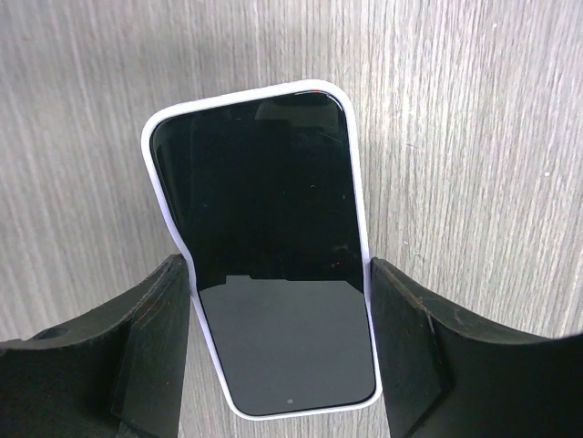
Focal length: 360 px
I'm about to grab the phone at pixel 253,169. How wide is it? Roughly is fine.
About 67 mm
